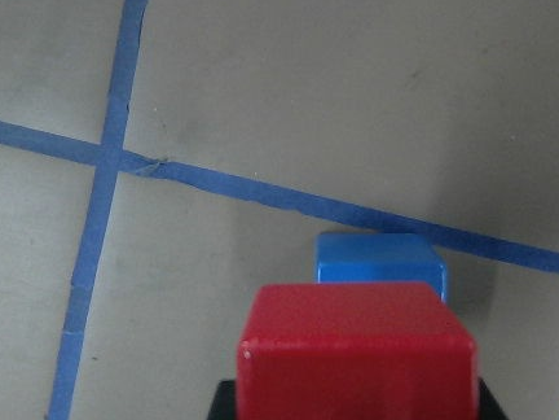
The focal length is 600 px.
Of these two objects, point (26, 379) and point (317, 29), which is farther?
point (26, 379)

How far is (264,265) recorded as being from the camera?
0.28m

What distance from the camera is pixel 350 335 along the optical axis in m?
0.13

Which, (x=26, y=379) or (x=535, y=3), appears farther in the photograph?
(x=26, y=379)

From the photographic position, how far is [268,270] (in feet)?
0.91

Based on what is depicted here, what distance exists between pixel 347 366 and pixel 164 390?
0.610 ft

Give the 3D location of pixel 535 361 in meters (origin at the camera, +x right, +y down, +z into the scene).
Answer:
(0.120, 0.071, 0.279)

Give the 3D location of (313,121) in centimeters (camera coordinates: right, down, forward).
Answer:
(1.5, -3.9, 26.4)

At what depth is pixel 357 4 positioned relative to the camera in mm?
254

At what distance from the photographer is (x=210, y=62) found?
10.32 inches

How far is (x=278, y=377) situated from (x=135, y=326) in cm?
17.3

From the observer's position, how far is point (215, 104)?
0.870 feet

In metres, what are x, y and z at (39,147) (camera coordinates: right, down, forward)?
(-0.107, -0.028, 0.273)

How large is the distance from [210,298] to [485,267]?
0.13 meters

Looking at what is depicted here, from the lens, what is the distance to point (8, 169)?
0.28 meters

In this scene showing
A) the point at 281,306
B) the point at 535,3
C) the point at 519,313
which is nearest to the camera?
the point at 281,306

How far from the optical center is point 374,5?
254mm

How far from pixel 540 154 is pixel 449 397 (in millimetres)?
170

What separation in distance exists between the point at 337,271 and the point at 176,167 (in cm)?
9.2

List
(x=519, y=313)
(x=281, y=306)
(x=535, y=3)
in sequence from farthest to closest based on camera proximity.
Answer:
(x=519, y=313)
(x=535, y=3)
(x=281, y=306)

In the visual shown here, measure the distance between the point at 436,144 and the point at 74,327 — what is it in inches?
7.35

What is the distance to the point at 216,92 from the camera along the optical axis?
0.26 m

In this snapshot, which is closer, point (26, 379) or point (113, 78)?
point (113, 78)
